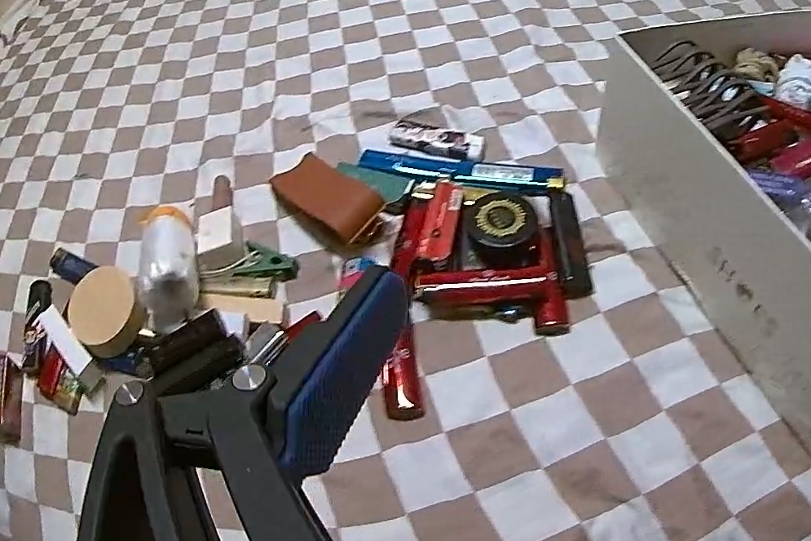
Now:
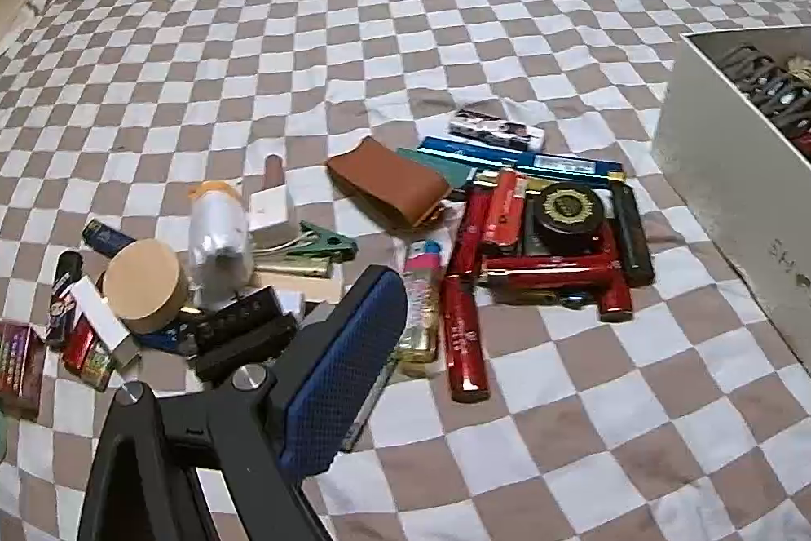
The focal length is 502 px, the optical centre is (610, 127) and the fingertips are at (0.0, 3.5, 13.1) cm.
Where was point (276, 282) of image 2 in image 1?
[221, 304]
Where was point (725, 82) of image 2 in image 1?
[656, 83]
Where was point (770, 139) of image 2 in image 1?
[701, 143]
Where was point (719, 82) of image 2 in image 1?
[650, 82]
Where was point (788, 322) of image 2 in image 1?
[734, 332]
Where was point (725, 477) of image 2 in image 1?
[663, 497]
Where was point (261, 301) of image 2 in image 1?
[206, 323]
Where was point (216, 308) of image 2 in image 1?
[168, 331]
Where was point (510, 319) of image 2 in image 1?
[445, 335]
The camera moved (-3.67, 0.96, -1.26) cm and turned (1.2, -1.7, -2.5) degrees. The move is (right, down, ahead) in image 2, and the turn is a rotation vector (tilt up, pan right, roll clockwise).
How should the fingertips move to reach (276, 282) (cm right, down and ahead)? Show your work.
In image 1: (221, 304)
Lens distortion: too large to triangulate
Depth ~ 25.2 cm
Right of the camera ~ -20.9 cm
Down from the camera ~ 9.7 cm
From the fingertips = (right, down, depth) - fingertips = (-20.9, 9.7, 25.2) - (0.0, 3.5, 13.1) = (-20.9, 6.2, 12.1) cm
Would the fingertips close on that exact spot? no
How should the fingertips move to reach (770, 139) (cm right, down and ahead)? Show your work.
In image 1: (701, 143)
Lens distortion: too large to triangulate
Depth ~ 29.2 cm
Right of the camera ~ 9.6 cm
Down from the camera ~ 0.8 cm
From the fingertips = (right, down, depth) - fingertips = (9.6, 0.8, 29.2) - (0.0, 3.5, 13.1) = (9.6, -2.7, 16.1) cm
Would the fingertips close on that exact spot? no
